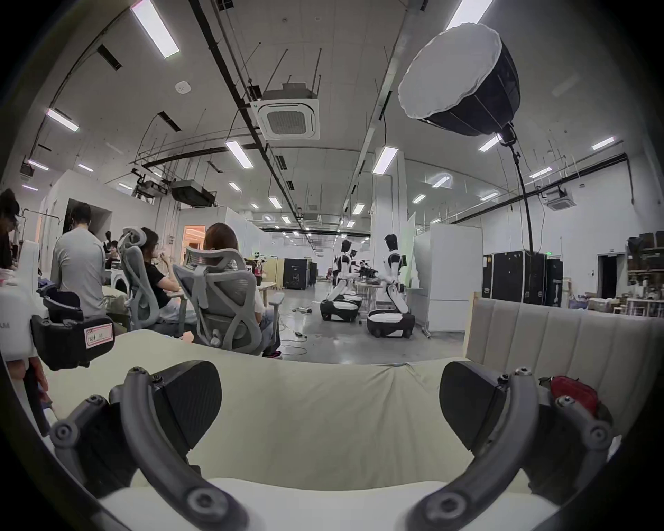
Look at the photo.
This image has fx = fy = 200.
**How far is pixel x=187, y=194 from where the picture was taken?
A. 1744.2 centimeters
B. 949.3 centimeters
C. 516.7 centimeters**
C

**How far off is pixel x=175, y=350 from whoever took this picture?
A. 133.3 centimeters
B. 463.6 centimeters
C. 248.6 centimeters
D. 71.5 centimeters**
D

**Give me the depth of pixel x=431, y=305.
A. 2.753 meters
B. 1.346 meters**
A

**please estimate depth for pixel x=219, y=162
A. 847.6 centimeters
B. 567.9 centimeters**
B

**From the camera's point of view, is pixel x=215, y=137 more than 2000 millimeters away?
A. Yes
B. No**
A

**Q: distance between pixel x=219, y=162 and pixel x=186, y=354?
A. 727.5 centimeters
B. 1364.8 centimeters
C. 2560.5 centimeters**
A

